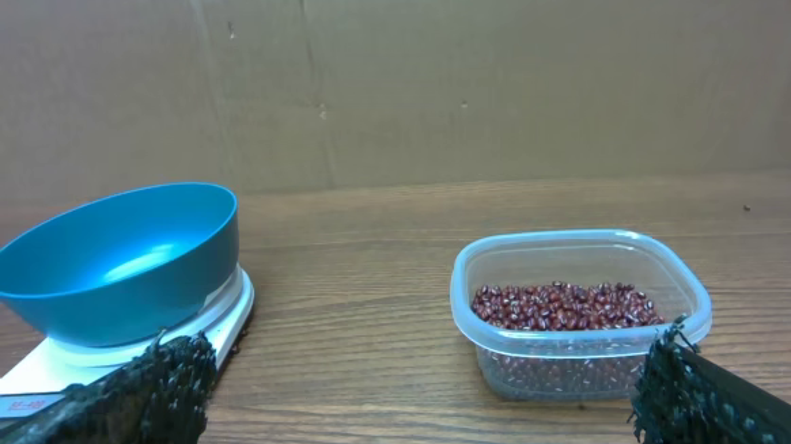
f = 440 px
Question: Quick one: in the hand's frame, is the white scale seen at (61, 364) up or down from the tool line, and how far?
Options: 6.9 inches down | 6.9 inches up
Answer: 6.9 inches down

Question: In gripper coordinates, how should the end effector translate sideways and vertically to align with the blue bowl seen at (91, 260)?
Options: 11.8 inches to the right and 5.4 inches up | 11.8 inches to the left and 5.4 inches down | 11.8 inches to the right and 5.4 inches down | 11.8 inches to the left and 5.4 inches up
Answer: 11.8 inches to the left and 5.4 inches down

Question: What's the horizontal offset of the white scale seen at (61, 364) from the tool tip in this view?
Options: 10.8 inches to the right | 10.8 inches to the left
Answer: 10.8 inches to the left

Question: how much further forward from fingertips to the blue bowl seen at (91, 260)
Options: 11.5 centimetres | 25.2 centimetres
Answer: 25.2 centimetres

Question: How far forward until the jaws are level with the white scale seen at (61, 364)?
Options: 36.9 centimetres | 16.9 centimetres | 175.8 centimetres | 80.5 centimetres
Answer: 16.9 centimetres

